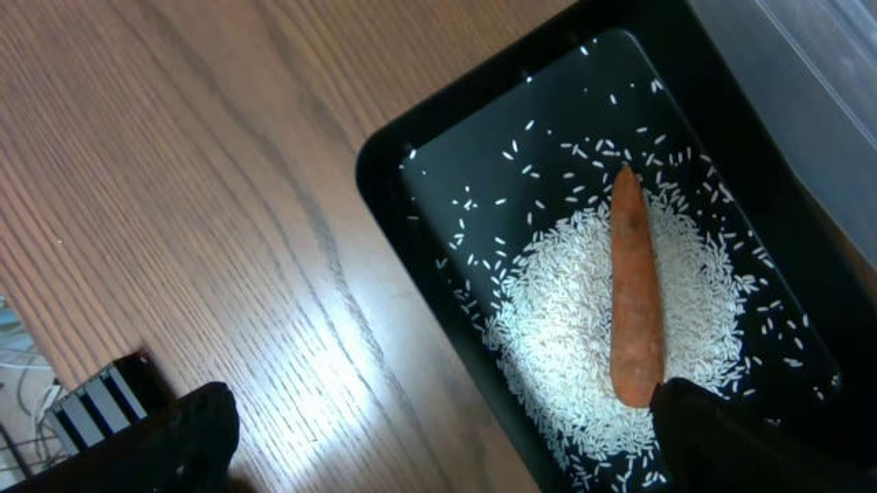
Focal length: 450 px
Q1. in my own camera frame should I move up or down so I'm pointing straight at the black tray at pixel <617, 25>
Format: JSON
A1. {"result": "up"}

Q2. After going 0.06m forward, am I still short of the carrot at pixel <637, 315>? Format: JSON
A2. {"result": true}

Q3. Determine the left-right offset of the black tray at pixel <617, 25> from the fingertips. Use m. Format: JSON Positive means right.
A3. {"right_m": 0.10}

